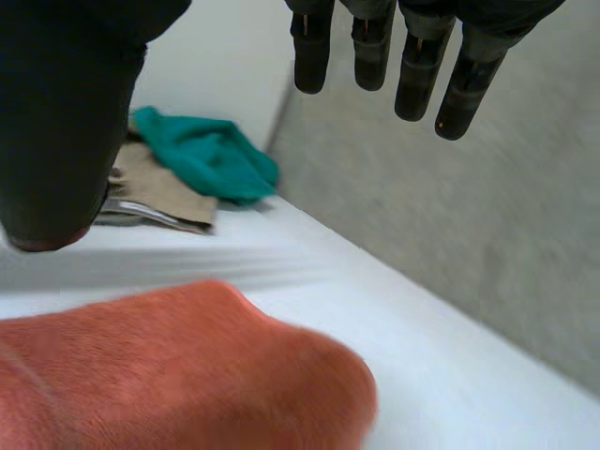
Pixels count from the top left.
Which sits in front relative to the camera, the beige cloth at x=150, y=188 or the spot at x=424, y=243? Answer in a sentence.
From the camera's viewpoint, the closer of the beige cloth at x=150, y=188 and the spot at x=424, y=243 is the beige cloth at x=150, y=188.
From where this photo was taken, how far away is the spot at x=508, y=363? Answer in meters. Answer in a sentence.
In camera coordinates, the spot at x=508, y=363 has a depth of 0.506 meters.
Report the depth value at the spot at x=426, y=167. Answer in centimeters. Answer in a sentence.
The spot at x=426, y=167 appears at a camera distance of 68.5 centimeters.
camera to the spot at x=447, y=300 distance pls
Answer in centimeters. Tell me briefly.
The depth of the spot at x=447, y=300 is 64.9 centimeters.
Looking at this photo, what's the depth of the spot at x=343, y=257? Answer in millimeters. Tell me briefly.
The spot at x=343, y=257 is at a depth of 667 millimeters.
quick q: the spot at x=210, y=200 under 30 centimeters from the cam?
No.
